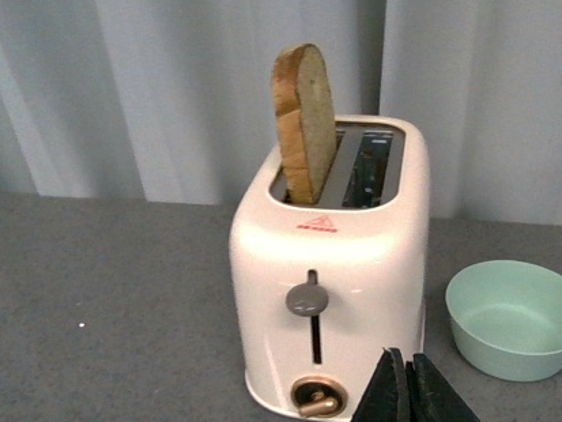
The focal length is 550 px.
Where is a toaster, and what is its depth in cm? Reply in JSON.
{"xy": [327, 291], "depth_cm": 30.6}
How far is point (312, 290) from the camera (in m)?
0.304
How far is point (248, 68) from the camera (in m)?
0.591
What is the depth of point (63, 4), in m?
0.573
